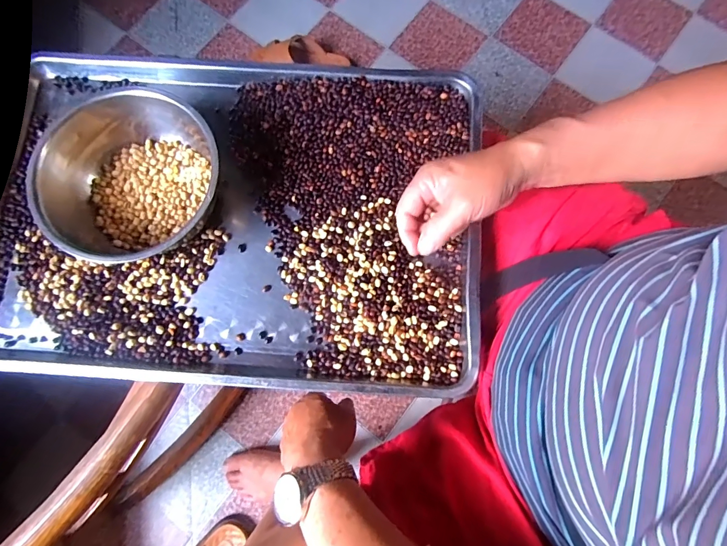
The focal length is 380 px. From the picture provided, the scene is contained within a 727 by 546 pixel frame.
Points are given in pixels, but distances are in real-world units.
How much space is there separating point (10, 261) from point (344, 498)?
0.47 m

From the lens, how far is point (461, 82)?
47.2cm

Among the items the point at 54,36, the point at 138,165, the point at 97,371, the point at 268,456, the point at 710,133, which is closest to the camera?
the point at 710,133

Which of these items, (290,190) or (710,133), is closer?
(710,133)

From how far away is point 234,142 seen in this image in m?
0.47

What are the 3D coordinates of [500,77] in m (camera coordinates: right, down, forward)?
(0.343, -0.492, 0.949)

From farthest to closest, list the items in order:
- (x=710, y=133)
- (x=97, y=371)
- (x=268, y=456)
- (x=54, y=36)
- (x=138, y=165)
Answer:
(x=54, y=36)
(x=268, y=456)
(x=138, y=165)
(x=97, y=371)
(x=710, y=133)

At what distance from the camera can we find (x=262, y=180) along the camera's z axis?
0.46 metres

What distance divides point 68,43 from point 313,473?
1.22 meters

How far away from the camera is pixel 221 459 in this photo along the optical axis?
0.78 meters

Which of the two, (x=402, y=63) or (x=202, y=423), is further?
(x=402, y=63)

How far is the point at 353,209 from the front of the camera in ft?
1.50

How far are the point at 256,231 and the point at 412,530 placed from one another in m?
0.35

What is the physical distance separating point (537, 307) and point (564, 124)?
171 millimetres

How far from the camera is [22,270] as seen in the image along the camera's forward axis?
0.44 meters

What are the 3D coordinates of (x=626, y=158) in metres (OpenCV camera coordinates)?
(0.245, -0.107, 0.351)

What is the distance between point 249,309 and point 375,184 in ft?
0.70

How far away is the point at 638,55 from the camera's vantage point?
959 mm

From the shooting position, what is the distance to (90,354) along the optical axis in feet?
1.38

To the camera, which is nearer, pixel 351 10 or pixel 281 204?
pixel 281 204

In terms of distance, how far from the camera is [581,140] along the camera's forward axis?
33.5cm

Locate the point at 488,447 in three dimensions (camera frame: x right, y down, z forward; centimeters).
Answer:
(12.9, 17.9, 38.9)

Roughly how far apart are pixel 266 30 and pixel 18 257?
845mm
